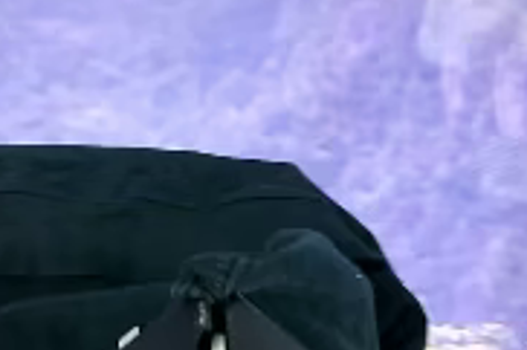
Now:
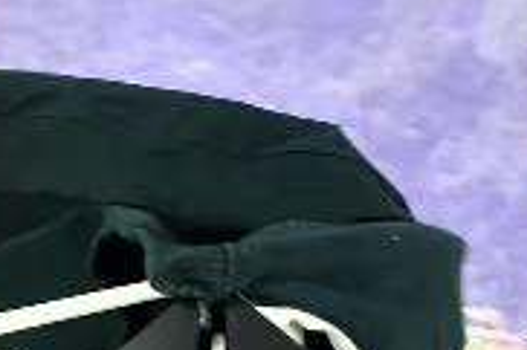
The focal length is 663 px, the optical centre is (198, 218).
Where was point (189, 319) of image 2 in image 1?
on the gripper
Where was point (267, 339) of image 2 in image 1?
on the gripper
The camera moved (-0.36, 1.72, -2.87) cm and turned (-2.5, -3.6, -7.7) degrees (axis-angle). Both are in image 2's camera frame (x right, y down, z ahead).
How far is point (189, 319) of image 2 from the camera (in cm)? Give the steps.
Same point in image 1: it moves with the camera, so can't triangulate
Depth by eye ~ 17.1 cm
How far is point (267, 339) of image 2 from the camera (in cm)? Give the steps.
Same point in image 1: it moves with the camera, so can't triangulate
Depth by eye ~ 15.7 cm
